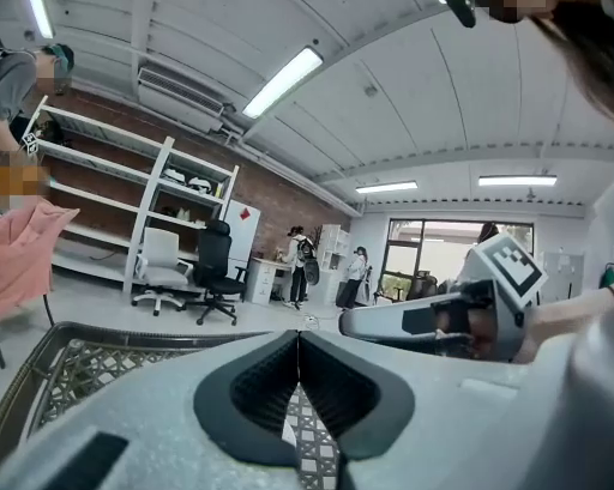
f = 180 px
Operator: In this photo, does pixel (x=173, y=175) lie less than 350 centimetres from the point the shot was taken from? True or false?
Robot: true
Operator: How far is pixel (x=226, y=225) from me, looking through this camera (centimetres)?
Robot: 227.1
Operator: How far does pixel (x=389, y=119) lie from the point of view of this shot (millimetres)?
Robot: 1998
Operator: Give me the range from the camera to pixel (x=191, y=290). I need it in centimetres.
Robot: 209.1
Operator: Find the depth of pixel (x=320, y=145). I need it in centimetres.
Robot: 296.8
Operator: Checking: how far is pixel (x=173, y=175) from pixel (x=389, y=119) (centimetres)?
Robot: 291.2
